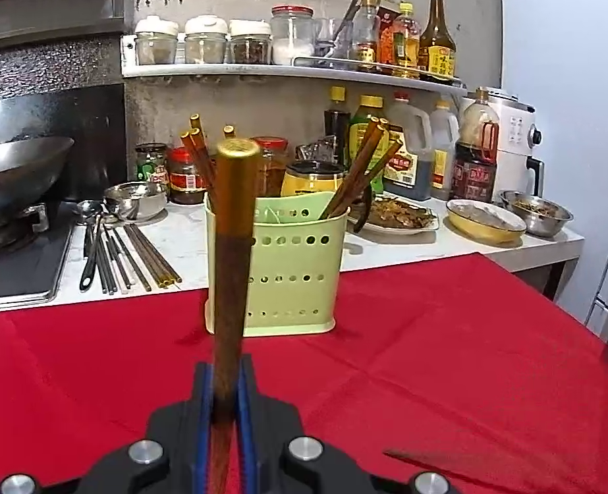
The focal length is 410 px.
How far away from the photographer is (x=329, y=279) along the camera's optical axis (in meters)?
0.41

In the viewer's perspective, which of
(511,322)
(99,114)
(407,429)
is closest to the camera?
(407,429)

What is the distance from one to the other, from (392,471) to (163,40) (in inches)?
28.99

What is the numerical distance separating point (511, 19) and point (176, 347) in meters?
1.29

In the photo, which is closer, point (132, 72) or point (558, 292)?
point (132, 72)

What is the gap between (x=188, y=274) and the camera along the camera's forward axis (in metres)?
0.53

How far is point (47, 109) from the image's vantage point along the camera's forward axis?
2.204ft

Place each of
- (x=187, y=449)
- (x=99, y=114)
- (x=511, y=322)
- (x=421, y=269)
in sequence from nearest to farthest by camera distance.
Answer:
(x=187, y=449) → (x=511, y=322) → (x=421, y=269) → (x=99, y=114)

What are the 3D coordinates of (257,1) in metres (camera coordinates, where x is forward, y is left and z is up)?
(0.772, 0.075, 0.539)

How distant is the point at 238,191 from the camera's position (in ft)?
0.21

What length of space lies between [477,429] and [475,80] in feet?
3.54

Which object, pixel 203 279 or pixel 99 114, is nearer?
pixel 203 279

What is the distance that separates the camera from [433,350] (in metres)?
0.42

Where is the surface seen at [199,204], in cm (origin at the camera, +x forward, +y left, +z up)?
(82.1, 21.5, 9.0)

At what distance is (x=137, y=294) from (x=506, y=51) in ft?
4.05

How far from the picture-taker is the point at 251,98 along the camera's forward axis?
2.795 feet

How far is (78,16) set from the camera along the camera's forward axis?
606 millimetres

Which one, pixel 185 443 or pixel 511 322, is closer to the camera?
pixel 185 443

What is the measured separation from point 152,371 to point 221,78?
2.197ft

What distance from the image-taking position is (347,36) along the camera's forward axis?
0.80m

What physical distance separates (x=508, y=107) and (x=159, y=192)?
0.85 meters

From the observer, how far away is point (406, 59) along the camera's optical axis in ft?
2.82

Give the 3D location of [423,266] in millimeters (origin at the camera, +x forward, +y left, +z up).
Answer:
(614, -187, -28)
